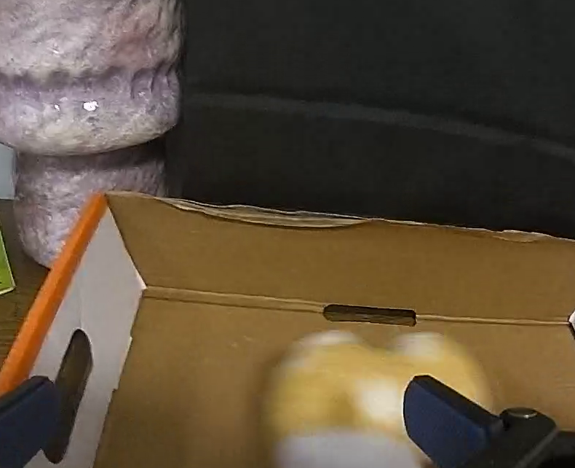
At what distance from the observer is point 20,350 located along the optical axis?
18.2 cm

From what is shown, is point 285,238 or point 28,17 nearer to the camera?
point 28,17

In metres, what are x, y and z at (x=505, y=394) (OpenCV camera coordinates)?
(0.128, 0.091, 0.288)

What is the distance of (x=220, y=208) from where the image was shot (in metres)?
0.29

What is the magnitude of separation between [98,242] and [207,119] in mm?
85

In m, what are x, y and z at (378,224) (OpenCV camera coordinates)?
(0.050, -0.005, 0.296)

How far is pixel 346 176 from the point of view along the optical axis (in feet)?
0.96

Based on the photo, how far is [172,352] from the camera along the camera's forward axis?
286 millimetres

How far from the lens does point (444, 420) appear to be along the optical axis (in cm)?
11.8

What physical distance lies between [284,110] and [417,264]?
0.386 feet

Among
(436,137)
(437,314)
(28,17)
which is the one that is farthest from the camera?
(437,314)

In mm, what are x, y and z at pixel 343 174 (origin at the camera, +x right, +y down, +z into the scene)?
(31, -32, 292)

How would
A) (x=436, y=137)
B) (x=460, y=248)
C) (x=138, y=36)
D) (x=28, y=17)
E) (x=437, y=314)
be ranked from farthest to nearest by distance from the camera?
(x=437, y=314), (x=460, y=248), (x=436, y=137), (x=138, y=36), (x=28, y=17)

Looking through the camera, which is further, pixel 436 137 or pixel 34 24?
pixel 436 137

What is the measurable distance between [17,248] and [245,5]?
0.740 ft

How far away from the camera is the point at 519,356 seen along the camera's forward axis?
12.40 inches

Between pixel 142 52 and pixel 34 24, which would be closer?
pixel 34 24

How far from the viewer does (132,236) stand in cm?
29.7

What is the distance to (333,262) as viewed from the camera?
1.020 feet

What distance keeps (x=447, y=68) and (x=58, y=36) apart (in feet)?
0.64

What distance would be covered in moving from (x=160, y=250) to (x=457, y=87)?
7.34 inches

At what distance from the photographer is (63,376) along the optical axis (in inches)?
8.20

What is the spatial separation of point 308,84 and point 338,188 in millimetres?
60
